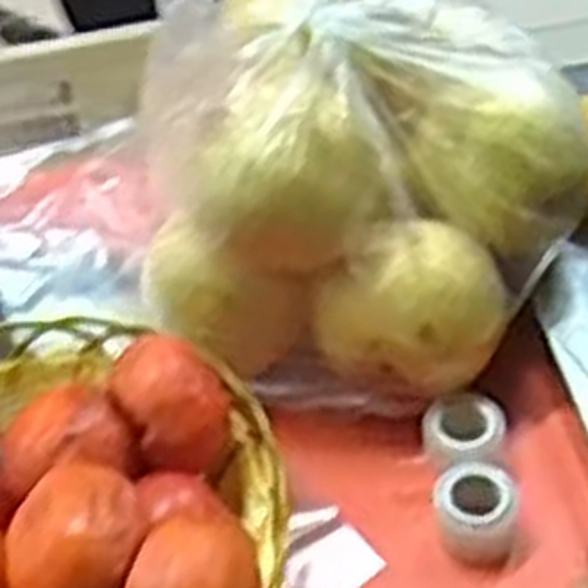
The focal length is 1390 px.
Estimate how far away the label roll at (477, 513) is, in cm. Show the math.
Edge pixels: (476, 461), (476, 565)
Actual size ~ 5.5 cm
Size in pixels = 565 - 461 = 104 px
Distance from the camera = focal length * actual size / size in pixels = 1390 * 5.5 / 104 = 73.5 cm
